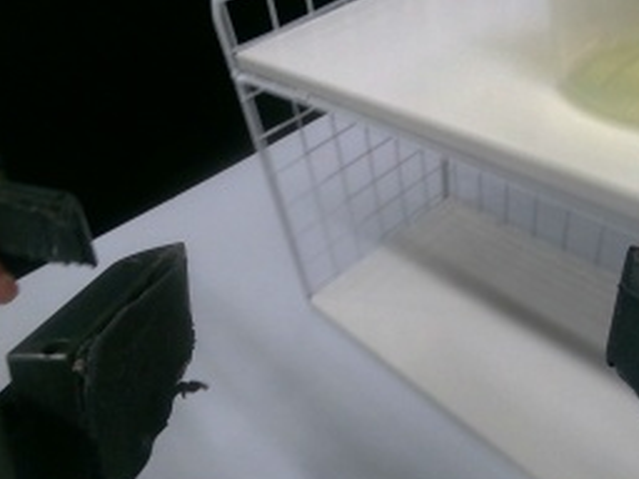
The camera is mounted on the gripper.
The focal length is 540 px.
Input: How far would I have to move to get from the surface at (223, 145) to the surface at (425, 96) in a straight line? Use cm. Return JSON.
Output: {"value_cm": 60}
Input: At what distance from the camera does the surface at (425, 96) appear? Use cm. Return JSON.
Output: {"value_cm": 21}
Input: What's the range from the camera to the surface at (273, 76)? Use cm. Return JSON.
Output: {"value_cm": 26}
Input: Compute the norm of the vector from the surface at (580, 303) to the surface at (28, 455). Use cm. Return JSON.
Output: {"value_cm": 35}
